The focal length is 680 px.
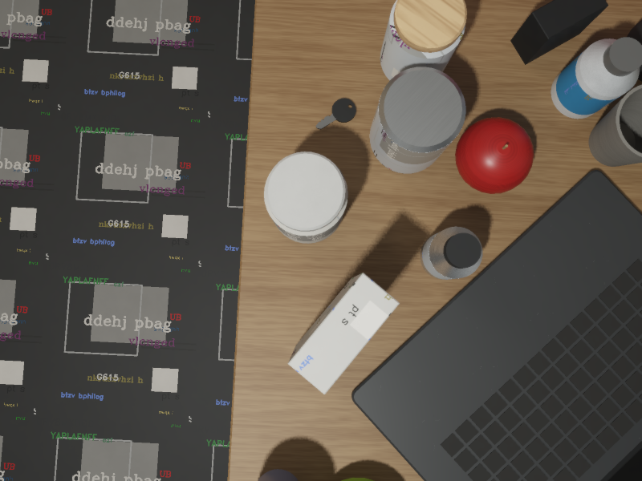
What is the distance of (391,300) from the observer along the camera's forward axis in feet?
1.617

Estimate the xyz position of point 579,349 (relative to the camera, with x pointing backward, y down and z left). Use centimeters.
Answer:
(-65.3, 10.5, -24.8)

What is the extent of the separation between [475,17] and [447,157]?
0.485ft

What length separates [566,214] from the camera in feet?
2.181

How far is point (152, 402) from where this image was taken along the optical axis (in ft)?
4.538

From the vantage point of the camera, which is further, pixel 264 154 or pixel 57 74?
pixel 57 74

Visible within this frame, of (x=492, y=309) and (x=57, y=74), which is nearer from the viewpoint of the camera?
(x=492, y=309)

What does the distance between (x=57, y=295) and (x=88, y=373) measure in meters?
0.174

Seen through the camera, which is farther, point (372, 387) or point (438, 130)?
point (372, 387)

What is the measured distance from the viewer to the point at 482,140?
61.9cm

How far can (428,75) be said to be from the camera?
1.885 ft

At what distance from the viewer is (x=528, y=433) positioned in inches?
25.48

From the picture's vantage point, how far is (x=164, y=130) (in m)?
1.427

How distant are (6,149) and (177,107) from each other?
1.203ft

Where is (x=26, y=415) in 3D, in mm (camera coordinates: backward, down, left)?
(-1380, 355, 596)

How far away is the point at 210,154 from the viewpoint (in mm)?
1423

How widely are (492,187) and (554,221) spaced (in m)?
0.082
